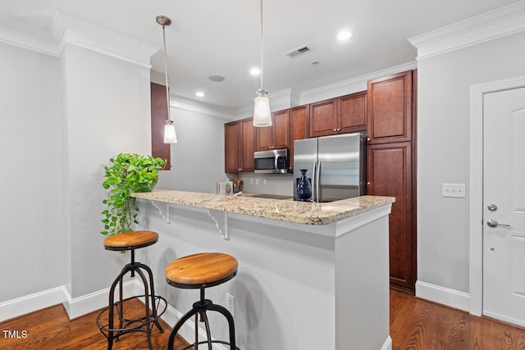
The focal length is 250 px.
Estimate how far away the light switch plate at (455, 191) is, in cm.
239.8
